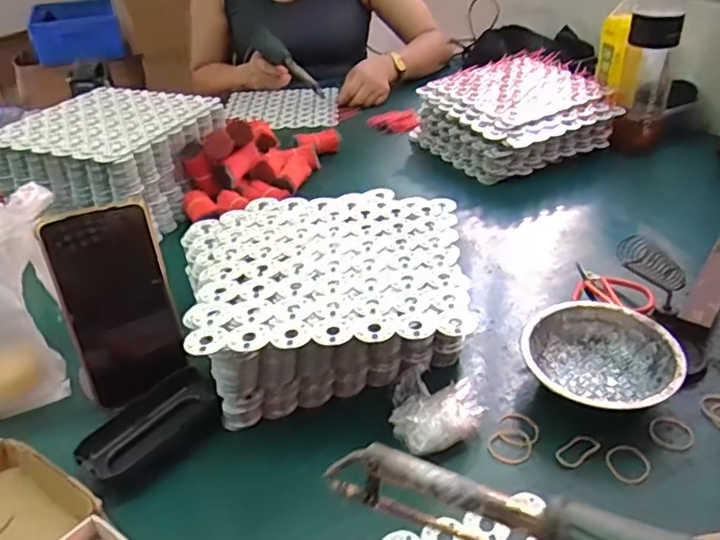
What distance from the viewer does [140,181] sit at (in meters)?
0.725

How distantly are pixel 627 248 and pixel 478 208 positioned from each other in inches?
12.60

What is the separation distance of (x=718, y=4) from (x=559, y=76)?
233mm

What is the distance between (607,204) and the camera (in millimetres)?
795

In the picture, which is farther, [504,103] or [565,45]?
[565,45]

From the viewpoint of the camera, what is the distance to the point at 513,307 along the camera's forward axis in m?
0.609

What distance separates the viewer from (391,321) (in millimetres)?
455

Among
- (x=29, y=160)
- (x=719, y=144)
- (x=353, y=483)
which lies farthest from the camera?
(x=719, y=144)

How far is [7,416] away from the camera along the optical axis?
0.519 meters

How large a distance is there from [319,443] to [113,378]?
0.897 feet

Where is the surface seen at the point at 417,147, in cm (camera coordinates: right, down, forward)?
(9.1, -19.2, 94.3)

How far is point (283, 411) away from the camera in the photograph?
1.651 feet

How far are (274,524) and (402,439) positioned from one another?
11.0cm

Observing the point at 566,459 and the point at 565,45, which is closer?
the point at 566,459

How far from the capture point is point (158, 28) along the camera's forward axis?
2.362 meters

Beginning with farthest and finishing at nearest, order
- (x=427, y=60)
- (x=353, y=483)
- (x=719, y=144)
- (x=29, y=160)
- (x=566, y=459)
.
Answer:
(x=427, y=60) → (x=719, y=144) → (x=29, y=160) → (x=566, y=459) → (x=353, y=483)

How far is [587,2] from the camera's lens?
100.9 centimetres

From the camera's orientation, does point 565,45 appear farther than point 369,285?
Yes

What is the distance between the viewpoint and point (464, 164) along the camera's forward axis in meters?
0.859

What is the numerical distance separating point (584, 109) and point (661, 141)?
0.119 metres

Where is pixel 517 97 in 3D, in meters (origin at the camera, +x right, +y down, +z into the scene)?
(0.230, -0.253, 0.864)

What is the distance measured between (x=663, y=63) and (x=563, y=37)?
24.7 cm

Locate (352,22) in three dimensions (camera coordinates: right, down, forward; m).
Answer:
(-0.013, -0.508, 1.242)
